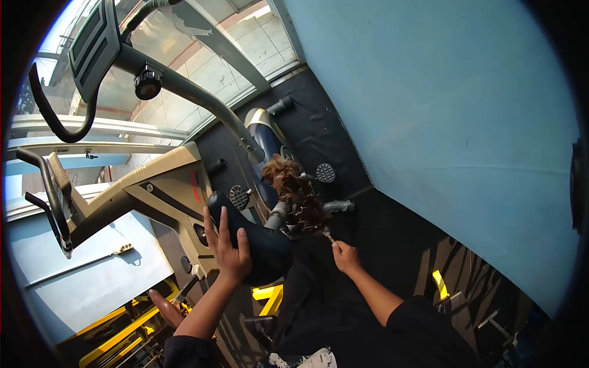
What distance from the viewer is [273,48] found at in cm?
114.5

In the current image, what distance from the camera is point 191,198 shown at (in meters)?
1.050

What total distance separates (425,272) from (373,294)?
3.702 feet

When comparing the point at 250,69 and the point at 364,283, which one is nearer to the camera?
the point at 364,283

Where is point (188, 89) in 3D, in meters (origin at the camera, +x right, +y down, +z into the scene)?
(-0.321, -0.290, 0.447)

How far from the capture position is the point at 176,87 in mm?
404

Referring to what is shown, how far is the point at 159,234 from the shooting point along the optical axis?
5.252 ft

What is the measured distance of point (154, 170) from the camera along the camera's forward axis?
0.810 m

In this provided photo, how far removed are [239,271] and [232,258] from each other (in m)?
0.032

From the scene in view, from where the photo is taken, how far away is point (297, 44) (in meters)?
0.876

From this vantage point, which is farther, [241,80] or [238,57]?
[241,80]

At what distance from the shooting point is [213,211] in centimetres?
38.4

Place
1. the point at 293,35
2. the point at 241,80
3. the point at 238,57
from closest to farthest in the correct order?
1. the point at 293,35
2. the point at 238,57
3. the point at 241,80

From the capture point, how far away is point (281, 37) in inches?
43.73

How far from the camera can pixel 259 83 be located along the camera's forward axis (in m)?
1.087

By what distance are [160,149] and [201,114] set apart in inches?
17.05

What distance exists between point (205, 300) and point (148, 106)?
2111 millimetres

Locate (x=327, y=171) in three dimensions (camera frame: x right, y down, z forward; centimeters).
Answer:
(17.2, -8.1, 103.1)

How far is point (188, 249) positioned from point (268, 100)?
1089 mm

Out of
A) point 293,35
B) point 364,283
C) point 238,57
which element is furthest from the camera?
point 238,57

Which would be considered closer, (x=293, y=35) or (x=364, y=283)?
(x=364, y=283)

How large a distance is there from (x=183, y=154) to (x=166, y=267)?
130.0cm

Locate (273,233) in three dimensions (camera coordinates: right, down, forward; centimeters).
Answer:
(-5.0, 10.8, 42.1)
